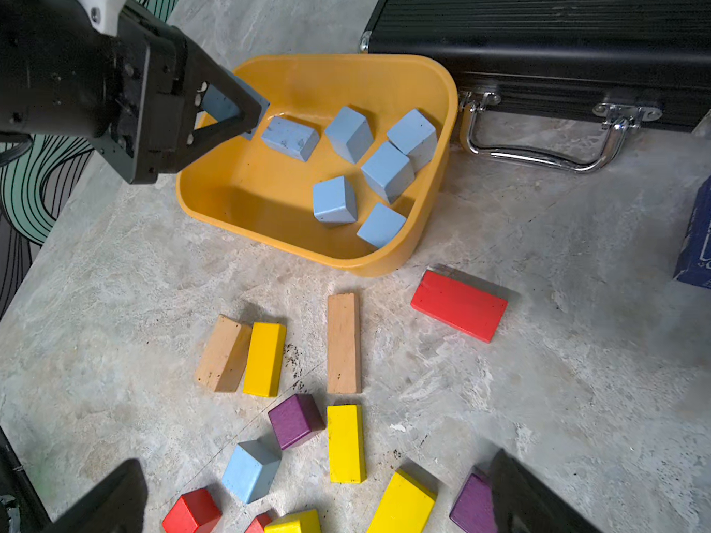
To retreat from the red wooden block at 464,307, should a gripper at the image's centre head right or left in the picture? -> left
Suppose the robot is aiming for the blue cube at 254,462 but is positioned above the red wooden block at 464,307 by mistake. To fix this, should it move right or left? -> left
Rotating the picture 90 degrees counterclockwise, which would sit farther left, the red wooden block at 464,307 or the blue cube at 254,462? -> the red wooden block
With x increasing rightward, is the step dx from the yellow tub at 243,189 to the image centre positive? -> yes
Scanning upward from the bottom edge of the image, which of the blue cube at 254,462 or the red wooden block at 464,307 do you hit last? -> the red wooden block
